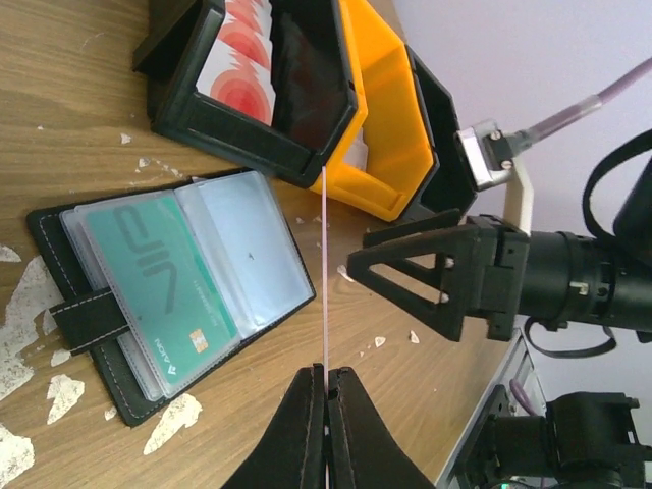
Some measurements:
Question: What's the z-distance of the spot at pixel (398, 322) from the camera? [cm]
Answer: 39 cm.

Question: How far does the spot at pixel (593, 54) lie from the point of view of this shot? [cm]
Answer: 60 cm.

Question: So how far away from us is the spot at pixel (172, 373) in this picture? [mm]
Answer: 184 mm.

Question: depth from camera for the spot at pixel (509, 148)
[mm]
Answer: 234 mm.

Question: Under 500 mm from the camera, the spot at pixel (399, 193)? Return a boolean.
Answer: True

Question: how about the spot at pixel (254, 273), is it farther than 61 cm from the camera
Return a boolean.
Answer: False

